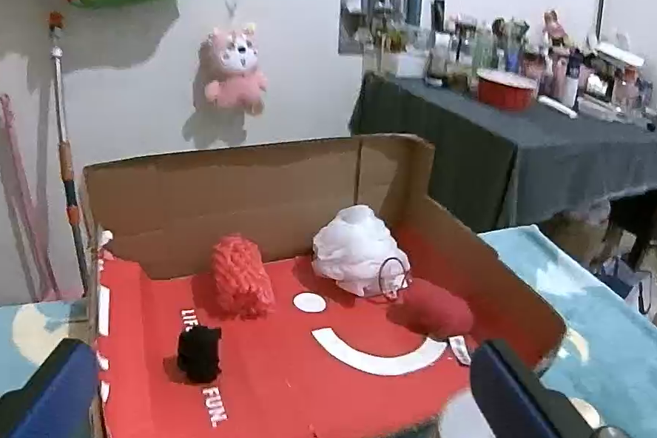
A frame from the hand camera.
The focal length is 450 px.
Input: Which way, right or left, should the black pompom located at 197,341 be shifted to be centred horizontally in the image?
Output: right
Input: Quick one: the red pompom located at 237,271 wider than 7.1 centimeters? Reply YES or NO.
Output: NO
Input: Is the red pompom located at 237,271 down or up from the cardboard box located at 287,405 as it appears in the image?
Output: up
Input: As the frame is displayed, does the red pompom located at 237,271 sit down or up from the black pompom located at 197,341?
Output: up
